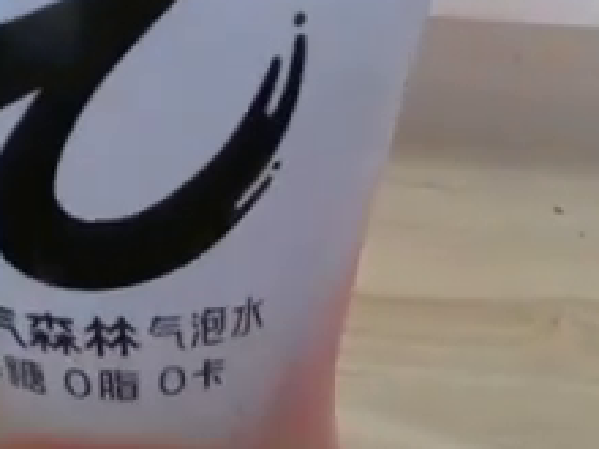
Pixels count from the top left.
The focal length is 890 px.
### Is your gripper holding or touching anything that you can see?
My gripper isn't visible in this view, so I can't tell whether it is holding or touching anything.

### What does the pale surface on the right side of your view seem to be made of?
It seems to be made of light-coloured wood, or something with a wood-grain finish.

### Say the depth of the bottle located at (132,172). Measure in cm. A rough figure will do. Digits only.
6

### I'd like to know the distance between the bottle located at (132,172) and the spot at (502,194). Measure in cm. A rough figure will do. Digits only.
25

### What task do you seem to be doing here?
Possibly reaching for or handling a drink

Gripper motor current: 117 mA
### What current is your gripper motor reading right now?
117 mA

